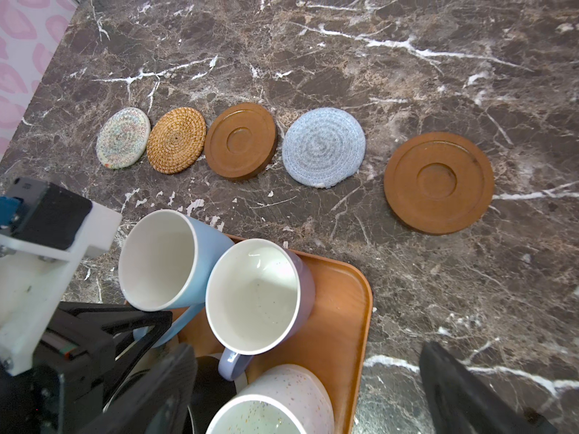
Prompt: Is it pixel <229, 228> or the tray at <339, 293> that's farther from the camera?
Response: Pixel <229, 228>.

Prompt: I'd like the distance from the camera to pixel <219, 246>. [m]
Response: 0.252 m.

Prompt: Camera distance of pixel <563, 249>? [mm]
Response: 215 mm.

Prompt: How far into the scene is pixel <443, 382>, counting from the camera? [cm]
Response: 7.5 cm.

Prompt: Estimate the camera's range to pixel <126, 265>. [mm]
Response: 236 mm.

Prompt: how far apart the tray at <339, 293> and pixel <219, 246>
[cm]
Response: 13.6 cm.

